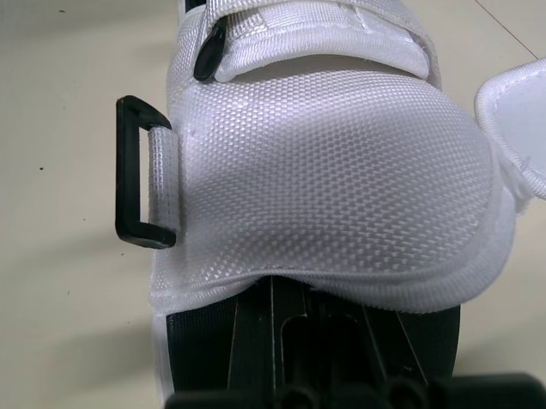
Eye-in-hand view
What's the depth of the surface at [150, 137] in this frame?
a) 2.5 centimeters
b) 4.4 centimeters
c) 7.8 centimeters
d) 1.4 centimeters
c
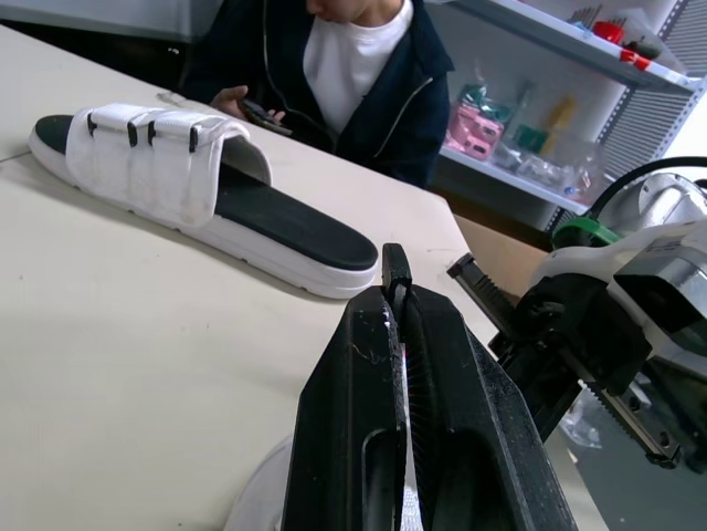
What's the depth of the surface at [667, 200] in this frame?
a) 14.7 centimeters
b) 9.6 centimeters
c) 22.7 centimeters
c
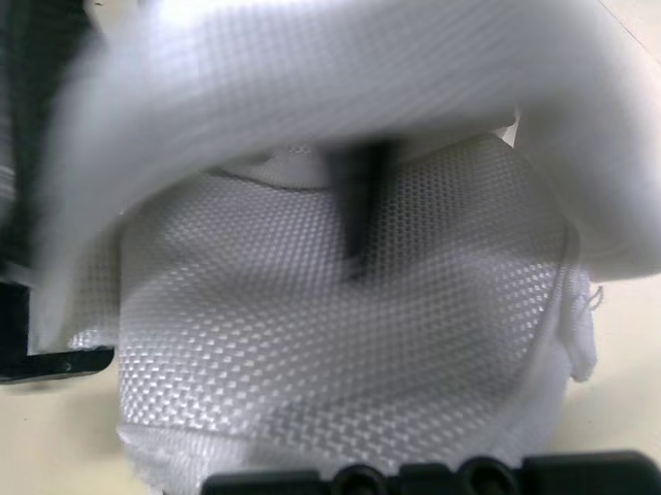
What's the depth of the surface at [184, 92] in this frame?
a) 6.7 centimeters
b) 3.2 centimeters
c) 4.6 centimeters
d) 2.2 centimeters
a
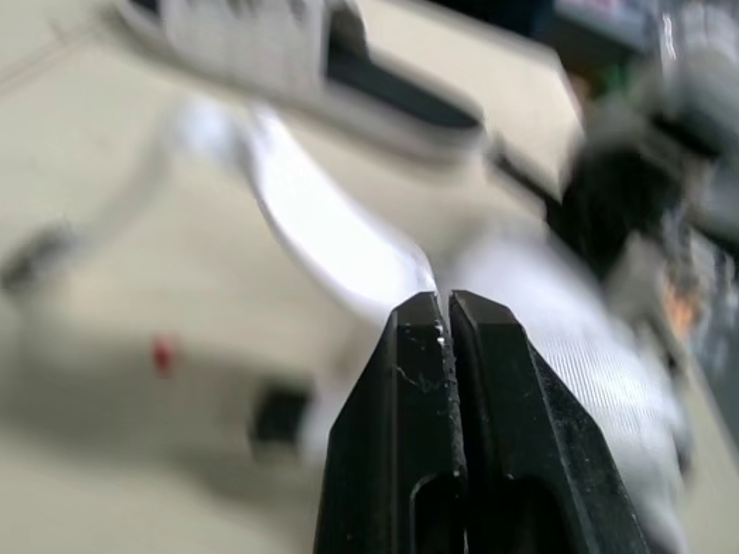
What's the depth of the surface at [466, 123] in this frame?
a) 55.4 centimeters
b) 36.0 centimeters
b
